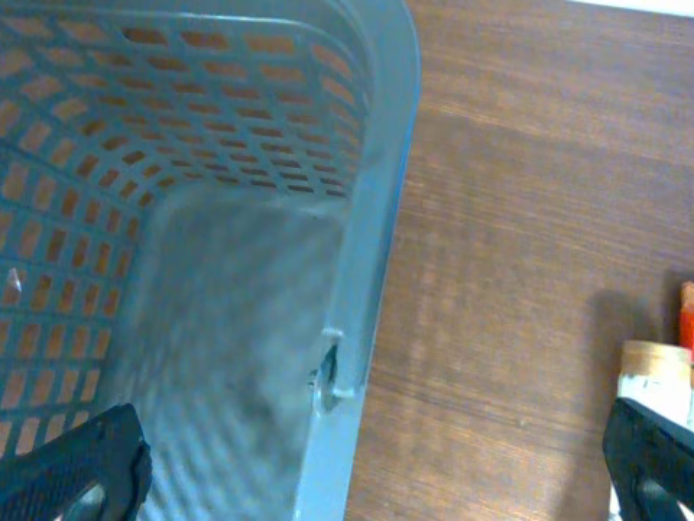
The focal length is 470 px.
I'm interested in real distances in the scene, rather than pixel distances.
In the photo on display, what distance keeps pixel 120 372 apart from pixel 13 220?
0.16 metres

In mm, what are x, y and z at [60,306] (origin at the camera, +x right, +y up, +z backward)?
(-222, -35, -377)

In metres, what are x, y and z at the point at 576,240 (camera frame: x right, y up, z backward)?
(0.208, 0.018, -0.411)

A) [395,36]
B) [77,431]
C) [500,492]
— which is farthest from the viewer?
[500,492]

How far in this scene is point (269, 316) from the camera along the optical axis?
1.348 ft

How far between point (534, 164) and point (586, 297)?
13.2 cm

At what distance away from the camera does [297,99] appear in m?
0.27

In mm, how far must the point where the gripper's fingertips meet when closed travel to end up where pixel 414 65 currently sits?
122

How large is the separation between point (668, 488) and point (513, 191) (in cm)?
38.9

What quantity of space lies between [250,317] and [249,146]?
0.15 metres

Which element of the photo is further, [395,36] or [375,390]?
[375,390]

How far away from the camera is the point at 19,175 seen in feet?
1.06

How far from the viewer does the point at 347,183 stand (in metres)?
0.38

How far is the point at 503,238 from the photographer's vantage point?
0.42 m

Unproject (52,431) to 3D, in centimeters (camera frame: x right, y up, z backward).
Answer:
(-23.2, -13.6, -38.4)

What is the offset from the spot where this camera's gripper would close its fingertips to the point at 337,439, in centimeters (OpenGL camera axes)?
(-0.8, -2.0, -4.8)

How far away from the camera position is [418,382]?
414 millimetres

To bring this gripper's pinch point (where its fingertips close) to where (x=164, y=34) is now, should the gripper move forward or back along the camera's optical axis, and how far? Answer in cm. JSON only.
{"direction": "forward", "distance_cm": 14.3}

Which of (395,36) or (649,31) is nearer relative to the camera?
(395,36)

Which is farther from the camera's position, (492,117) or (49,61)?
(492,117)

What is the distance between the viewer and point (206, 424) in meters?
0.40

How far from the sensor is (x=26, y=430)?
0.36 meters

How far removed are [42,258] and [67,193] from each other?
5.1 cm

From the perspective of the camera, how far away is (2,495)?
2.57 inches

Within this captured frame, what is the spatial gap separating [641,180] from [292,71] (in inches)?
13.37

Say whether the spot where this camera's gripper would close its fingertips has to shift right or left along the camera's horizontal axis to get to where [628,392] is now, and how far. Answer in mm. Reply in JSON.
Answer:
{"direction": "right", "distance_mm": 216}

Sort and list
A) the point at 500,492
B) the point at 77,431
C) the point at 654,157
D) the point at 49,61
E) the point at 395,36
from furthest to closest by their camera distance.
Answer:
the point at 654,157 → the point at 500,492 → the point at 49,61 → the point at 395,36 → the point at 77,431
